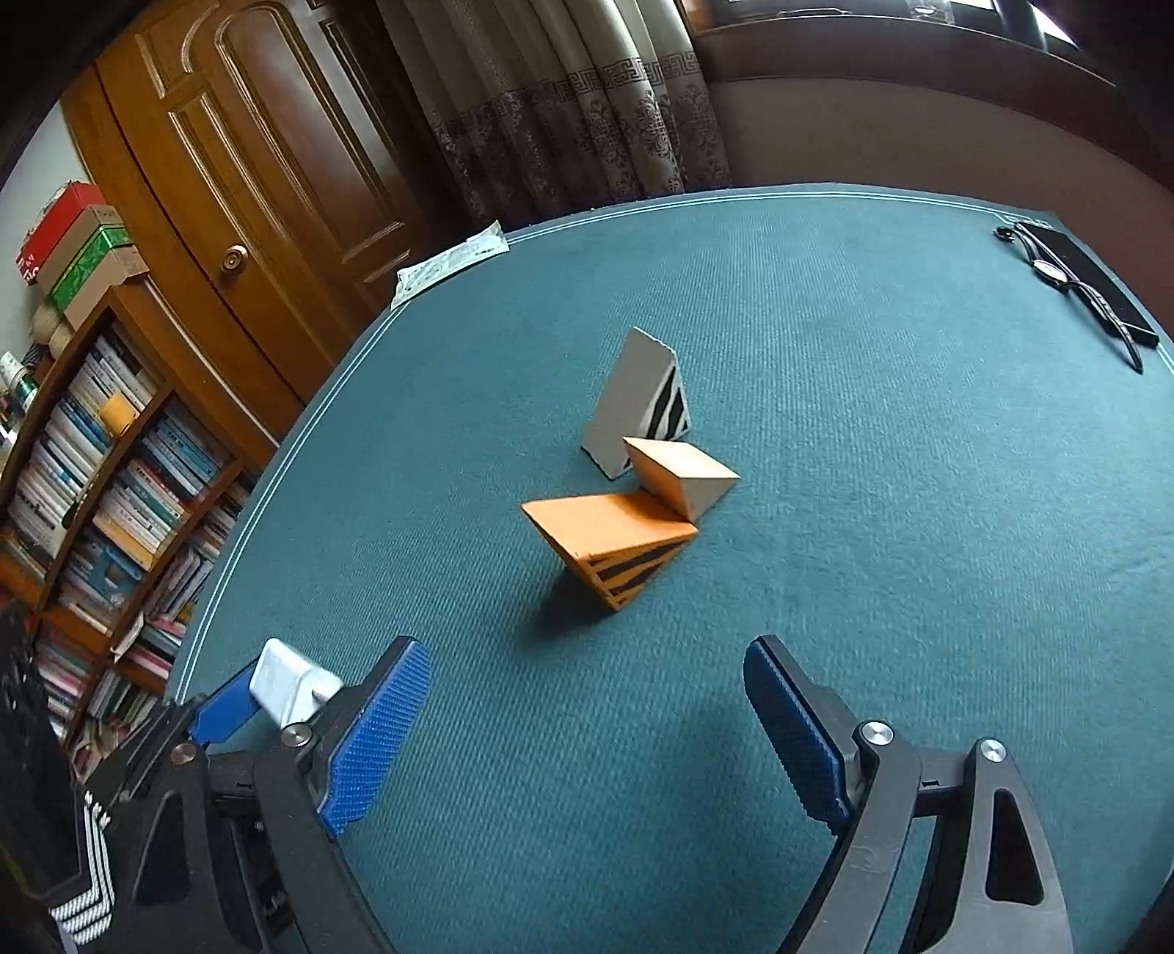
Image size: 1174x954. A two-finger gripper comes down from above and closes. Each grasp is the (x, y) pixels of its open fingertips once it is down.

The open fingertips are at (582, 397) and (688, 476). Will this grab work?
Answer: No

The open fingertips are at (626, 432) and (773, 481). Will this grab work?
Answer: No

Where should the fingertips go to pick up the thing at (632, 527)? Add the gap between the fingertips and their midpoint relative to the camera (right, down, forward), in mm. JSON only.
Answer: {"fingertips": [[574, 476], [715, 591]], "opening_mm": 74, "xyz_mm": [16, 4, 155]}

